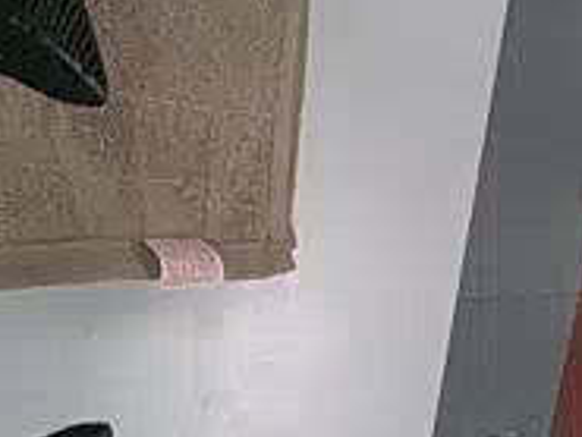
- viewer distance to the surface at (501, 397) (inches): 71.7
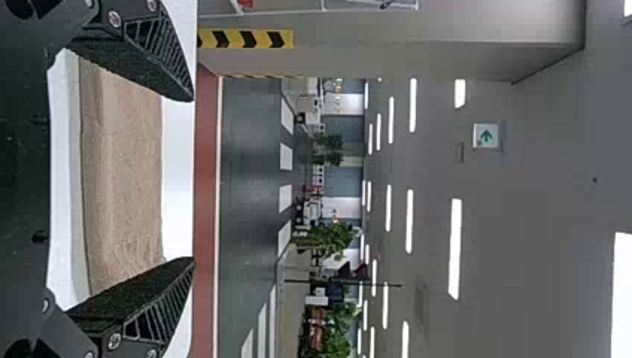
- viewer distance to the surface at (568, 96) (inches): 87.2
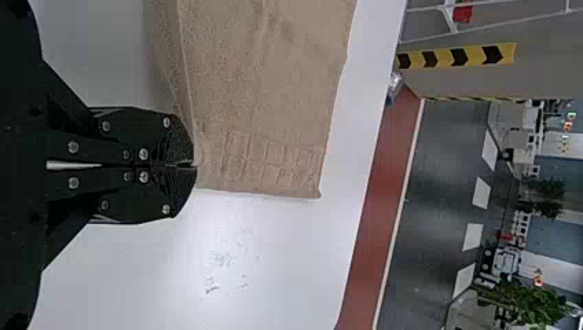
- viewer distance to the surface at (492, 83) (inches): 86.4
